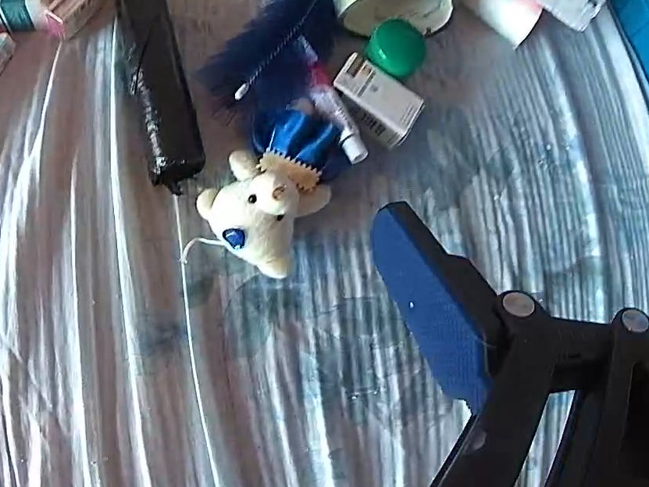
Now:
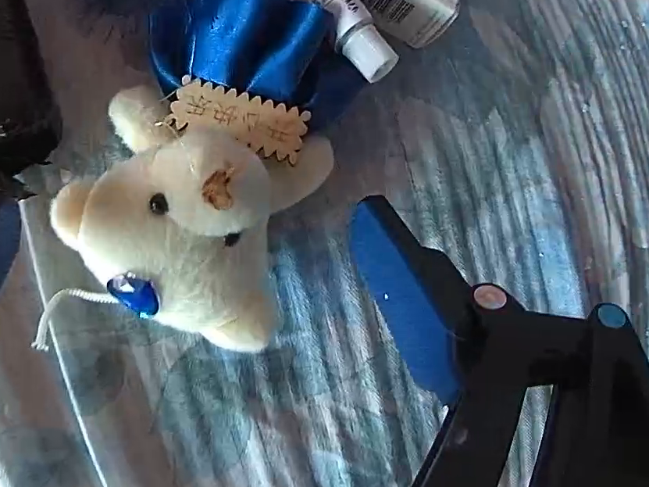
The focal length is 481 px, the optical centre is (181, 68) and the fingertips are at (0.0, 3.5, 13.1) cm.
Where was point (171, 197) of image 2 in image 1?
[258, 196]
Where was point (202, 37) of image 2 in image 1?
[277, 131]
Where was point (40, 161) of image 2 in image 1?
[190, 177]
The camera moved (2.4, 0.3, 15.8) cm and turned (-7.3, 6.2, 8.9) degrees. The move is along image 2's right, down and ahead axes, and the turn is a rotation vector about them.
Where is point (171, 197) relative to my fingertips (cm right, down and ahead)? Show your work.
Match in image 1: (258, 196)
Lens distortion: too large to triangulate
Estimated depth ≈ 10.3 cm
Right of the camera = (x − centre x) × depth / focal length = (171 − 181) × 10.3 / 481 = -0.2 cm
Down from the camera = (y − centre y) × depth / focal length = (197 − 68) × 10.3 / 481 = 2.8 cm
Offset = (right, down, depth) − fingertips = (-0.2, 2.8, 10.3) − (0.0, 3.5, 13.1) = (-0.2, -0.7, -2.8) cm
If I closed now, would that point be between the fingertips? maybe
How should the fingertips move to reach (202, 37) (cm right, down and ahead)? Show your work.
Match in image 1: (277, 131)
Lens distortion: too large to triangulate
Estimated depth ≈ 13.7 cm
Right of the camera = (x − centre x) × depth / focal length = (202 − 181) × 13.7 / 481 = 0.6 cm
Down from the camera = (y − centre y) × depth / focal length = (37 − 68) × 13.7 / 481 = -0.9 cm
Offset = (right, down, depth) − fingertips = (0.6, -0.9, 13.7) − (0.0, 3.5, 13.1) = (0.6, -4.4, 0.6) cm
If I closed now, would that point be between the fingertips? no
